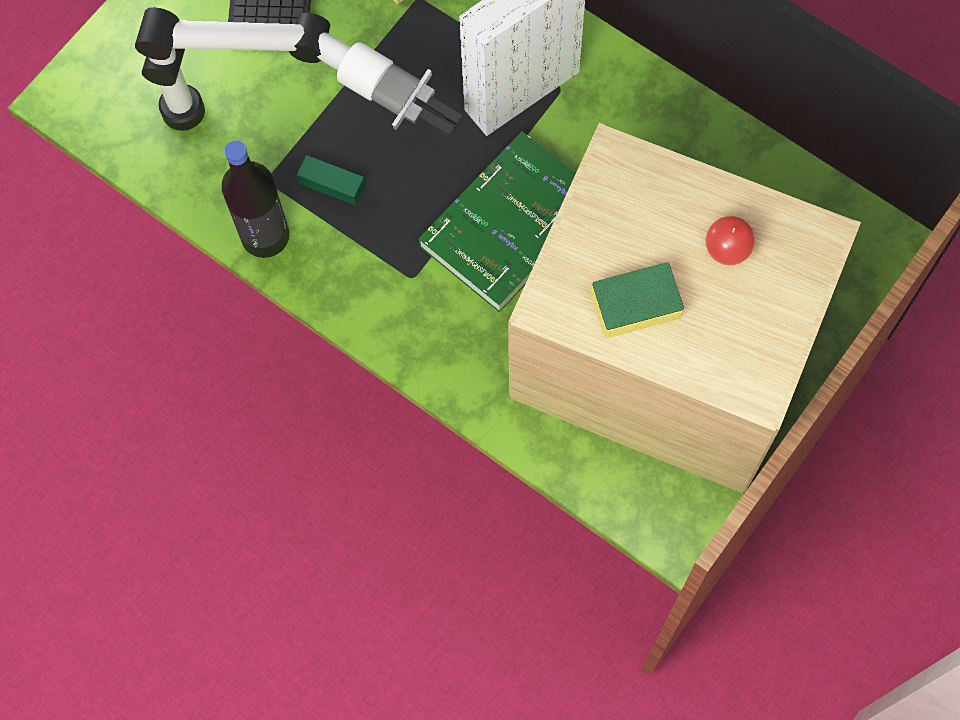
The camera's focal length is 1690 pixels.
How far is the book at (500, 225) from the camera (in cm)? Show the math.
True size ≈ 24.8 cm
Endpoints: (458, 278), (556, 158)
Apparent size = √((556 − 458)² + (278 − 158)²) = 155 px
Depth = focal length × true size ÷ apparent size = 1690 × 24.8 ÷ 155 = 270.4 cm
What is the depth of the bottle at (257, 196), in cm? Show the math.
True size ≈ 7.3 cm
Endpoints: (228, 206), (276, 190)
Apparent size = √((276 − 228)² + (206 − 190)²) = 51 px
Depth = focal length × true size ÷ apparent size = 1690 × 7.3 ÷ 51 = 241.9 cm
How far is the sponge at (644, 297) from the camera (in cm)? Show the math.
True size ≈ 10.8 cm
Endpoints: (596, 310), (677, 289)
Apparent size = √((677 − 596)² + (310 − 289)²) = 84 px
Depth = focal length × true size ÷ apparent size = 1690 × 10.8 ÷ 84 = 217.3 cm
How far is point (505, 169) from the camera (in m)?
2.619
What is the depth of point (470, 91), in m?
2.595
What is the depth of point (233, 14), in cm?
273.6
